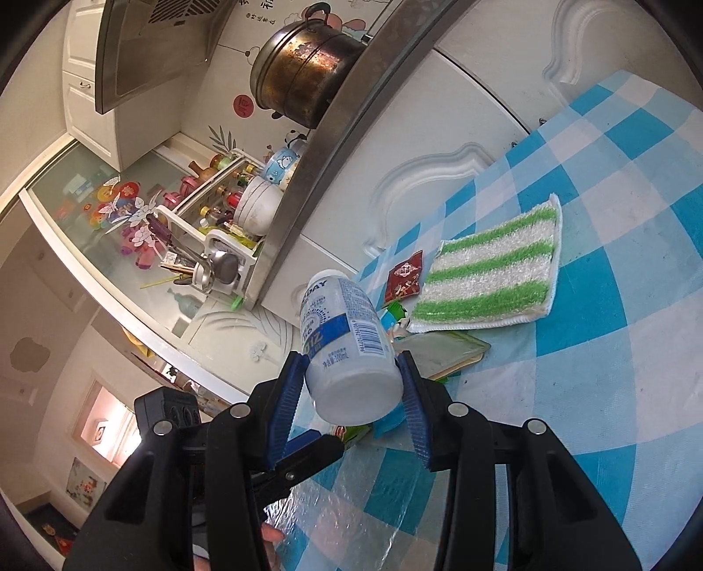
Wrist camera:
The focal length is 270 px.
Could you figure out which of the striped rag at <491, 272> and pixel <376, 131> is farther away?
pixel <376, 131>
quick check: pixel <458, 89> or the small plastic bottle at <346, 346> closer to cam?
small plastic bottle at <346, 346>
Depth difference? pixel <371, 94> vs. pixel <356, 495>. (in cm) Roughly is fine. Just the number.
9
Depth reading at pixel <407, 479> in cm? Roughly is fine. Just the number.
14
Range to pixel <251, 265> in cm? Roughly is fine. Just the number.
67
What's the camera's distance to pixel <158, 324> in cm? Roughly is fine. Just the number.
72
